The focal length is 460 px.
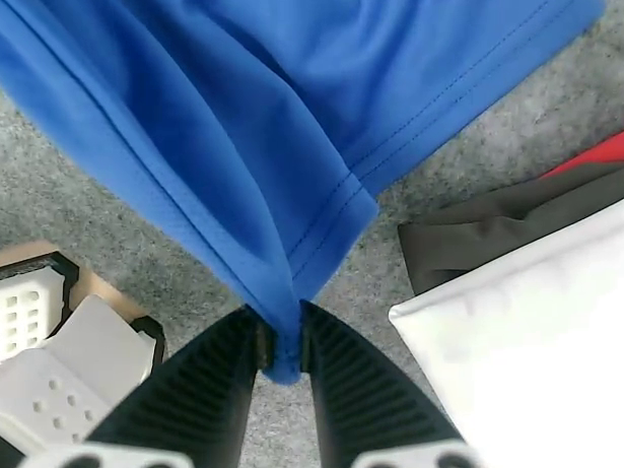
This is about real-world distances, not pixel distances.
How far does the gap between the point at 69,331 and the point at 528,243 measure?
0.188 m

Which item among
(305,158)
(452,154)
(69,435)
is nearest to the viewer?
(69,435)

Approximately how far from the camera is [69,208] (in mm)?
217

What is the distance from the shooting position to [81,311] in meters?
0.190

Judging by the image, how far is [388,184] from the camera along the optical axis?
0.208 metres

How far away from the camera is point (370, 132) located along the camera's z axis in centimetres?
19.8

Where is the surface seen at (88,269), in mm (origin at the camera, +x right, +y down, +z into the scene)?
(-110, 18, 229)

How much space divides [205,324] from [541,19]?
21.0 cm

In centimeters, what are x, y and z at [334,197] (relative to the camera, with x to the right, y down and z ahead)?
(0.9, -1.5, 18.9)

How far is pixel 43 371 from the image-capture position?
155mm

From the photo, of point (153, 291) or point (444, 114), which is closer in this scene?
point (444, 114)

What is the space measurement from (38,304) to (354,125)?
169 mm

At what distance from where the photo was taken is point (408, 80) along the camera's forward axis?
0.189m

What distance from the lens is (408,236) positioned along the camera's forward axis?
206mm

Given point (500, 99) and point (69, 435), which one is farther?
point (500, 99)

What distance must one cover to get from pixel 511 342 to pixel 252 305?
4.93 inches

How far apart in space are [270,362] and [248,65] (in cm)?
11.3

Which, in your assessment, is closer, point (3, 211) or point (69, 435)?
point (69, 435)

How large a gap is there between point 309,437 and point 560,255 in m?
0.179

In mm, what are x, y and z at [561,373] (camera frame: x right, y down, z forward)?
(107, 60, 196)

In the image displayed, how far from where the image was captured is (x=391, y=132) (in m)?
0.198

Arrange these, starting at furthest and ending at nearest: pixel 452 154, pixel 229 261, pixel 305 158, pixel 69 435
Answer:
pixel 452 154 > pixel 305 158 > pixel 69 435 > pixel 229 261

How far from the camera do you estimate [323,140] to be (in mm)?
184
